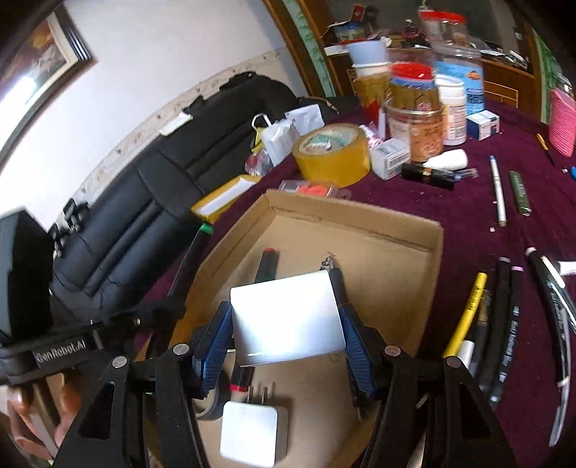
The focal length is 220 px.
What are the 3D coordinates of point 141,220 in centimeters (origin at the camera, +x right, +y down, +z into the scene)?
(-67.2, -12.7, 87.4)

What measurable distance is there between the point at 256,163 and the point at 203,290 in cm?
86.6

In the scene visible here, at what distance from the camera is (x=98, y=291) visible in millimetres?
788

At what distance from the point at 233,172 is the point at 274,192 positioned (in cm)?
90.1

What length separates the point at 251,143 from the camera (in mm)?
1087

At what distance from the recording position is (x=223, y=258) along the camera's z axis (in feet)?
0.80

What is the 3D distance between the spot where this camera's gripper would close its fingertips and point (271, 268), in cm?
9.6

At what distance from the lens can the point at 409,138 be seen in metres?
0.23

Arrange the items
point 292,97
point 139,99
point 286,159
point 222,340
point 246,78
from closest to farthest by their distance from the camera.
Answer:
point 222,340 < point 286,159 < point 139,99 < point 246,78 < point 292,97

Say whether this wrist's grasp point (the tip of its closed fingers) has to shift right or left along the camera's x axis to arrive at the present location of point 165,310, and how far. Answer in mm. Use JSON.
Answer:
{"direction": "left", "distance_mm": 83}

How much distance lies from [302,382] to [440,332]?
4.70 inches

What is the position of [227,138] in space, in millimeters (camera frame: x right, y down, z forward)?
(-298, -571, 1029)

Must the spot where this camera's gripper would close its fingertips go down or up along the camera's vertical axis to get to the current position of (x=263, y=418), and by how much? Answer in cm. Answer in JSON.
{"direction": "down", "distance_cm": 8.2}

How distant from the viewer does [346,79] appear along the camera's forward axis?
40.56 inches

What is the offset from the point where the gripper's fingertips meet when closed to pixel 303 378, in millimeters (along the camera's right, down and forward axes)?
(14, 67, 24)

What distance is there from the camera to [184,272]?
15.8cm

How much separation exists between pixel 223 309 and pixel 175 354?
40 mm

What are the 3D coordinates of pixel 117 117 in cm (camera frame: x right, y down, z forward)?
(-92.7, -72.4, 79.3)

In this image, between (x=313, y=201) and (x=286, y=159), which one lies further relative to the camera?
(x=286, y=159)

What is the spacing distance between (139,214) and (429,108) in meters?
1.10

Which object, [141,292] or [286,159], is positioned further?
[141,292]

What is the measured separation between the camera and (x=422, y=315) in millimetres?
123

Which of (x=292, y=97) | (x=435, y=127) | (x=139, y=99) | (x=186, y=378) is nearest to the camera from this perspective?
(x=186, y=378)

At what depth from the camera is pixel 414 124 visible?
0.678 ft

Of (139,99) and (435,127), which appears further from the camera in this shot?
(139,99)

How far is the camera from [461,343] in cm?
11.6

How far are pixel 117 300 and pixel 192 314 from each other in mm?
949
